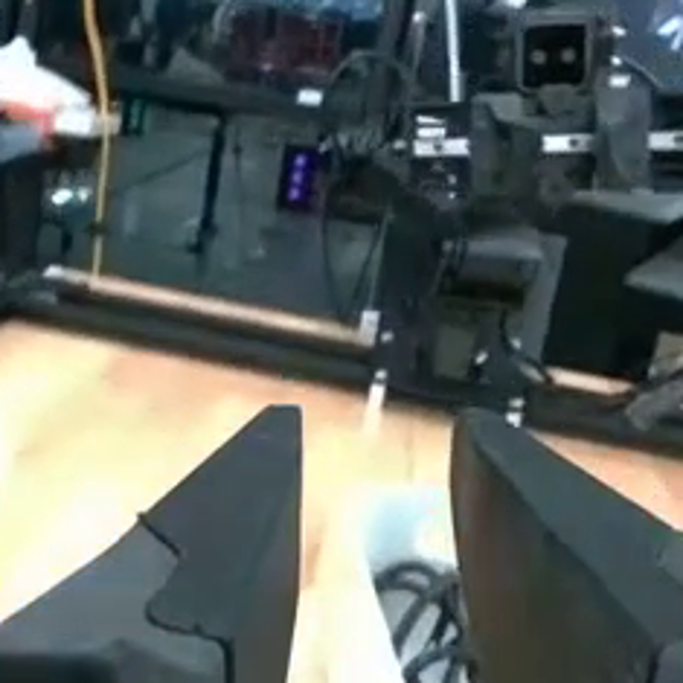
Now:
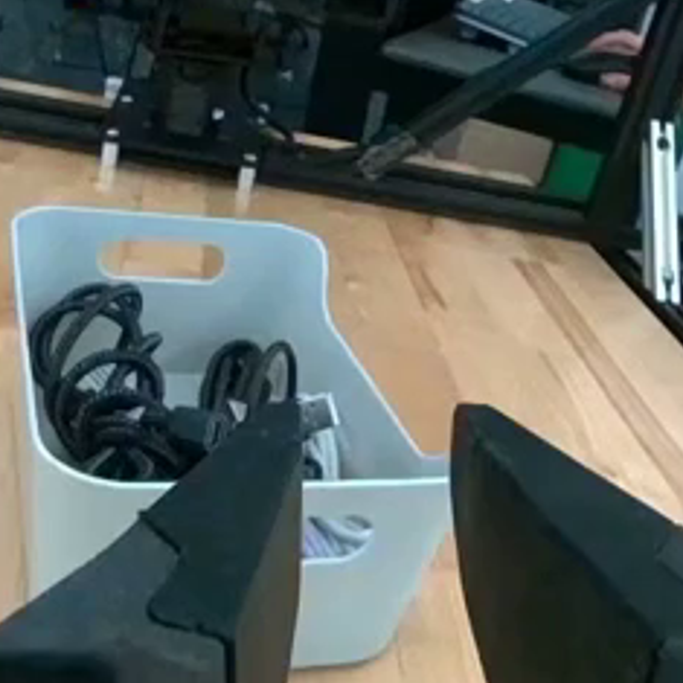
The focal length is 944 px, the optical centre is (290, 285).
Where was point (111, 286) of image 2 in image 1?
[436, 569]
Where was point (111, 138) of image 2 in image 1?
[379, 379]
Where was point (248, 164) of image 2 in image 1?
[514, 409]
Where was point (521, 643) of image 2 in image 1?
on the gripper
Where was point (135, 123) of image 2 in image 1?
[401, 364]
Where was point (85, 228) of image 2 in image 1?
[407, 505]
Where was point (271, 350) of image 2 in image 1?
hidden
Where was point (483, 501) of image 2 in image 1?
on the gripper
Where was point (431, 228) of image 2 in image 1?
out of view
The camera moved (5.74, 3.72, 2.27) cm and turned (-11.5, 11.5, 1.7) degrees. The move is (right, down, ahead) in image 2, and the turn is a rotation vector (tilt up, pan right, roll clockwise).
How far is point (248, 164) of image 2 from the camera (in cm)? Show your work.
Same point in image 1: (514, 409)
Lens distortion: small
Corrected for the turn = (514, 409) rotated by (11.5, -11.5, -1.7) degrees = (320, 214)
Parallax in x = 320 - 248 = 72 px
Pixels from centre = 320 - 290 = 30 px
Depth = (focal length * move right - pixels from centre * move ahead) / parallax = (944 * 5.74 - 30 * 2.27) / 72 = (5418.56 - 68.1) / 72 = 5350.46 / 72 = 74.3 cm
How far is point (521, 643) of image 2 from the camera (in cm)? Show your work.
Same point in image 1: it moves with the camera, so can't triangulate
Estimated depth: about 8.0 cm
